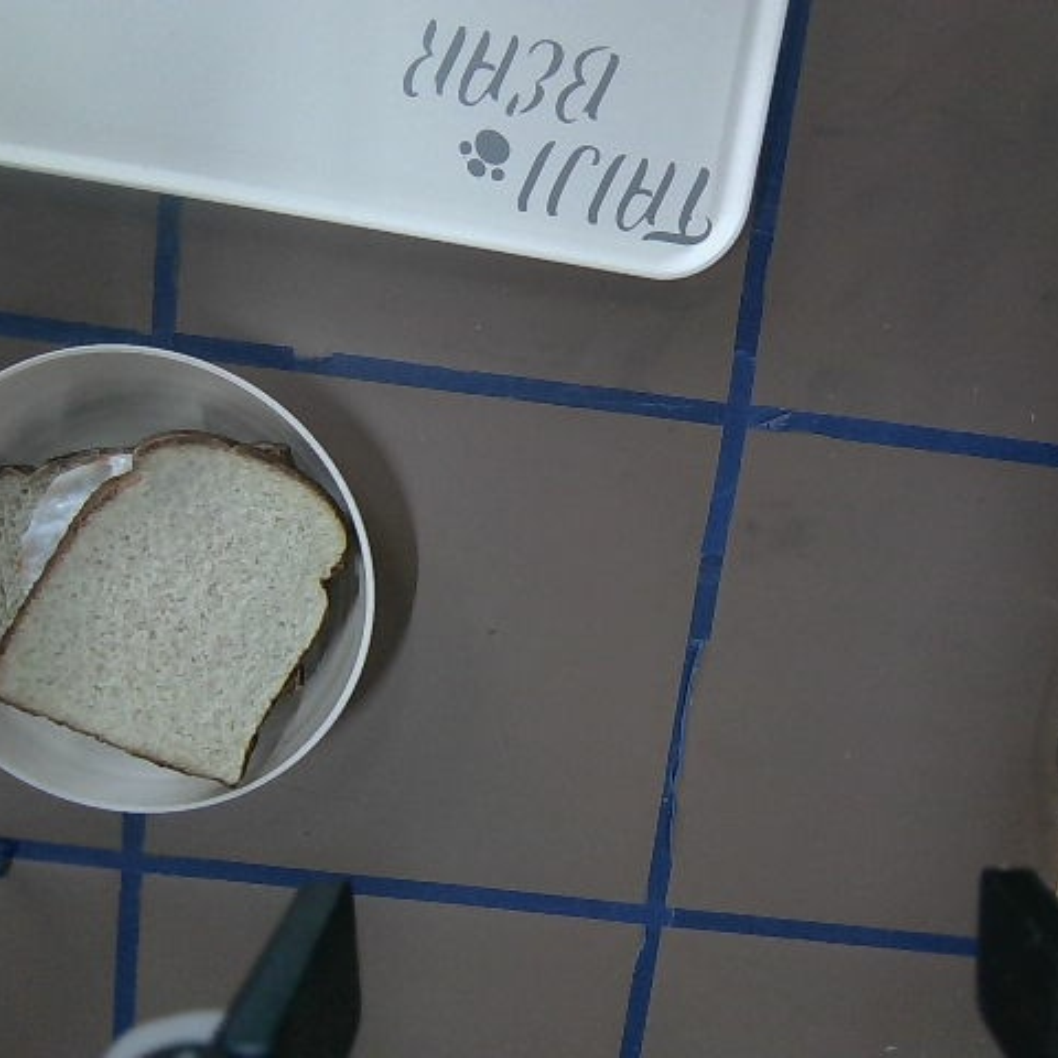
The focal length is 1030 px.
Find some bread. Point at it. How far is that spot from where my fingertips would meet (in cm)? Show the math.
Where the fingertips would meet: pixel (659, 898), depth ≈ 16.0 cm
Bread: pixel (170, 616), depth ≈ 41.3 cm
Forward = object depth − fingertip depth = 41.3 − 16.0 = 25.3 cm
Right of the fingertips ≈ -17.8 cm
Down from the fingertips ≈ -2.3 cm
Distance = √(forward² + right² + down²) = √(25.3² + (-17.8)² + (-2.3)²) = 31.0 cm
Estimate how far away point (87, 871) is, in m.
0.476
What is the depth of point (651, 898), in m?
0.482
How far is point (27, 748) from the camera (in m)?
0.446
